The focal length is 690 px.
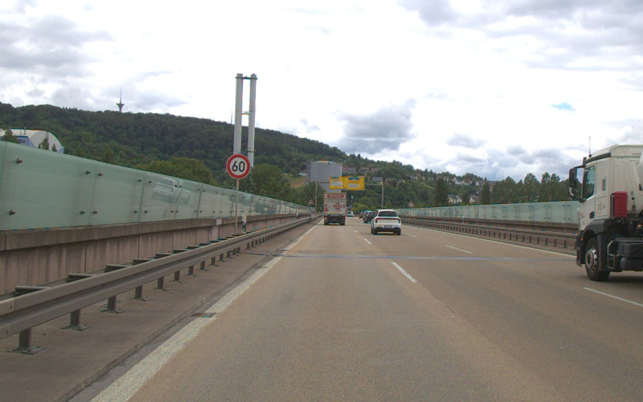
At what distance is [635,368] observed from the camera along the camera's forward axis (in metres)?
6.81

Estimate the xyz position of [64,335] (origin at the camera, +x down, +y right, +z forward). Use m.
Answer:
(1.43, -2.87, 7.78)

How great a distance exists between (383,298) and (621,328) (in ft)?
13.9

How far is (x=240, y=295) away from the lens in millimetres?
12538

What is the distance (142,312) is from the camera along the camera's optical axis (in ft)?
31.5

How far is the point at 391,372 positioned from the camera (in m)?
6.69

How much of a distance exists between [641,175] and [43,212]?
11.3m

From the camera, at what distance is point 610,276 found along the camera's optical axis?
15201 millimetres

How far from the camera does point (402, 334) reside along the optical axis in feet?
29.2

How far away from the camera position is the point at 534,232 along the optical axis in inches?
1332

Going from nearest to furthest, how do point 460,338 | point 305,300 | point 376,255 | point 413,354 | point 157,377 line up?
point 157,377, point 413,354, point 460,338, point 305,300, point 376,255

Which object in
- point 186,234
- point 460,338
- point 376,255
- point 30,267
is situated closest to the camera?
point 460,338

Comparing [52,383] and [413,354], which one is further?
[413,354]

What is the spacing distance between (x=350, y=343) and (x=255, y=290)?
215 inches

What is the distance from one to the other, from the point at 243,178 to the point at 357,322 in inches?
488

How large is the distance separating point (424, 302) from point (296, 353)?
4.84 meters

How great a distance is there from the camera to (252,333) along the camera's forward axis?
882cm

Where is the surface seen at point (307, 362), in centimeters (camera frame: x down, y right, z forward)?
(158, -14, 709)

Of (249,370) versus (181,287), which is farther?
(181,287)

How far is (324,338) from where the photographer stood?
839 centimetres

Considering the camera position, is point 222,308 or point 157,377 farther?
point 222,308

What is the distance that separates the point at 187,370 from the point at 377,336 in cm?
280

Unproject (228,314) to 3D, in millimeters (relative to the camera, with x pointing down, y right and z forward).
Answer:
(1615, -1385, 10286)
